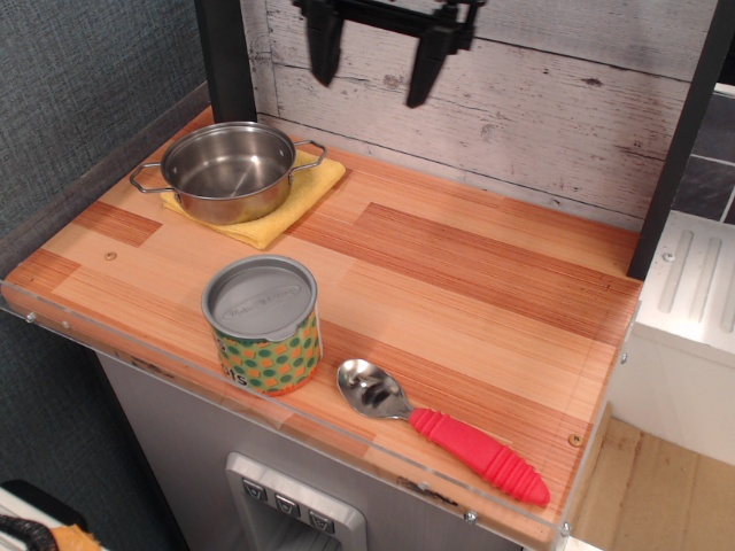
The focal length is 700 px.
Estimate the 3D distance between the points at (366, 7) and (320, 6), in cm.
2.5
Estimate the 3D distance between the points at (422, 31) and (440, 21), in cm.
1.2
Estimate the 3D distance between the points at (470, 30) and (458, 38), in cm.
0.7
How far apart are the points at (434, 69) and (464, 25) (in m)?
0.03
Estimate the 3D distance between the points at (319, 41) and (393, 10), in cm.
4.3
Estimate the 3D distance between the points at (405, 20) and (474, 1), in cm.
3.8
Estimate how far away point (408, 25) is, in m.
0.38
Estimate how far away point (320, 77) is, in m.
0.40
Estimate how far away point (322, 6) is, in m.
0.37
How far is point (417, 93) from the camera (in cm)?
39.2
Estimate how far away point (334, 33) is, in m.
0.39
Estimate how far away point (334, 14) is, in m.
0.37
